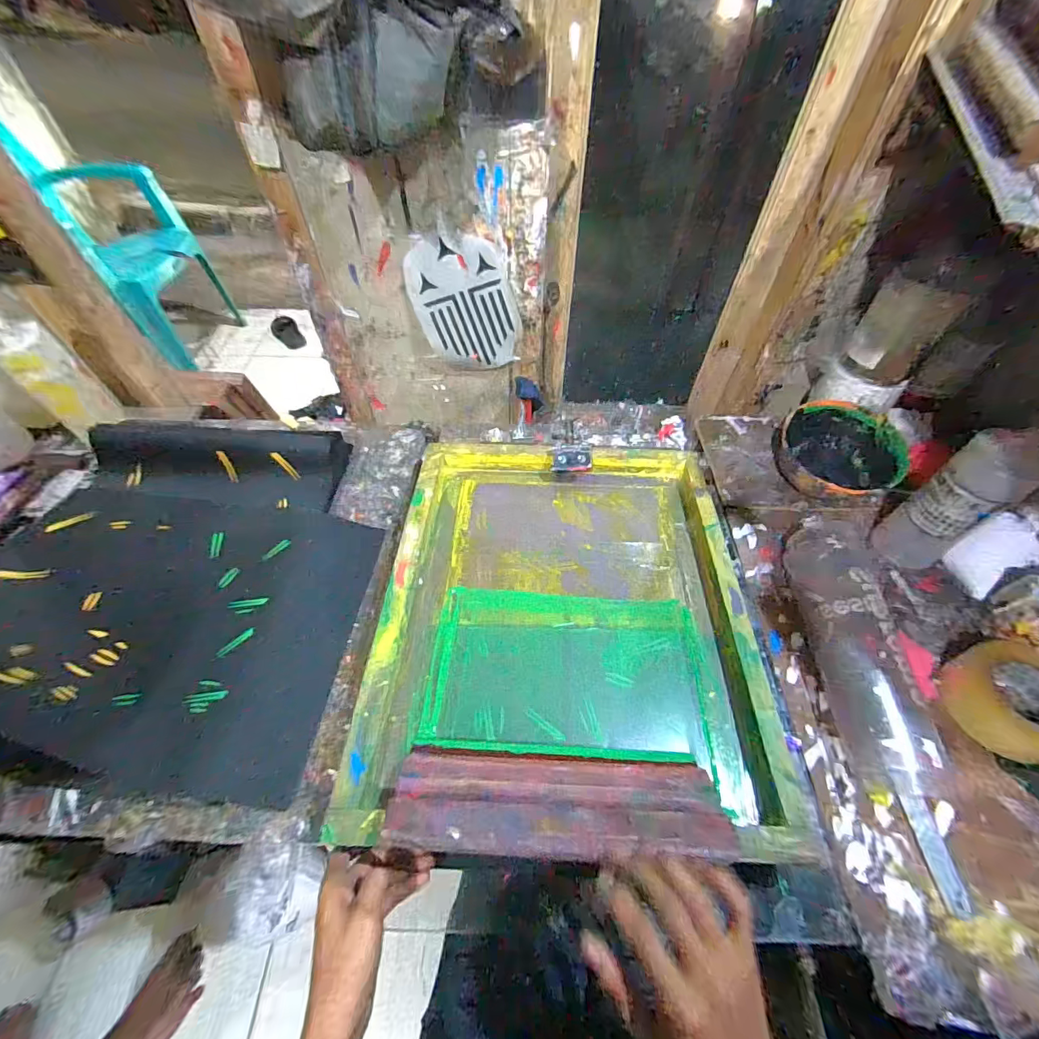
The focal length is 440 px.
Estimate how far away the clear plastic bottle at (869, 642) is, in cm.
55.1
